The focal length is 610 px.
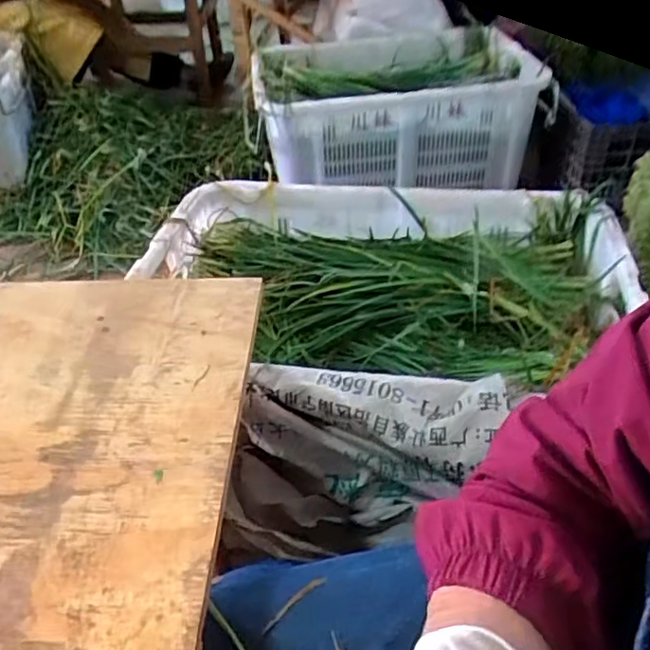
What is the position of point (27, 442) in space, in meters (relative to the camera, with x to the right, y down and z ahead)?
(-0.212, 0.084, 0.434)

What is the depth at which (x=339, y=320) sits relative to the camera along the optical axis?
87.6cm

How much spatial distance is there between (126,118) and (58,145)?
192 millimetres

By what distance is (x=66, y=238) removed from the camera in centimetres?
150.6

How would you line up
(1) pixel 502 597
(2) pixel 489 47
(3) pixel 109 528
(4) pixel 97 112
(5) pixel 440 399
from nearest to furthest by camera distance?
(1) pixel 502 597, (3) pixel 109 528, (5) pixel 440 399, (2) pixel 489 47, (4) pixel 97 112

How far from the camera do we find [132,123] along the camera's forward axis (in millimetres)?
1645

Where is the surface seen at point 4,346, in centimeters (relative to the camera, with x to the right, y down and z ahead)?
(-27.0, 1.8, 51.3)

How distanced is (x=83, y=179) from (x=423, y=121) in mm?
881

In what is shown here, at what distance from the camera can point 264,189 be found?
999 millimetres

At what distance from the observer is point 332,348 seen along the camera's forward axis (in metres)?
0.855

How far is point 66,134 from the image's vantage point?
1.613 metres

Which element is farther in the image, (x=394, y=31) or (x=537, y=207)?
(x=394, y=31)

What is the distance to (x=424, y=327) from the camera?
819 millimetres

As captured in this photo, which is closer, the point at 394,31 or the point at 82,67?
the point at 394,31

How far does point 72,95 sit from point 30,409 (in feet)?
4.683

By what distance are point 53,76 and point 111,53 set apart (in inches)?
9.00

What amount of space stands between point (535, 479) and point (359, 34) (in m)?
1.304

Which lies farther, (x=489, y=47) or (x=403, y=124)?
(x=489, y=47)

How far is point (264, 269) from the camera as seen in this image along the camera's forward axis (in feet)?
3.122

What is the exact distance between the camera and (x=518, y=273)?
0.895 meters

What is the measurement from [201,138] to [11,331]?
3.843ft

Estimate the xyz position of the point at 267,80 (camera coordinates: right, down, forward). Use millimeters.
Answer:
(-120, -511, 1269)

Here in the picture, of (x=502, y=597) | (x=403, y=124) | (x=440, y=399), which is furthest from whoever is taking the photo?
(x=403, y=124)
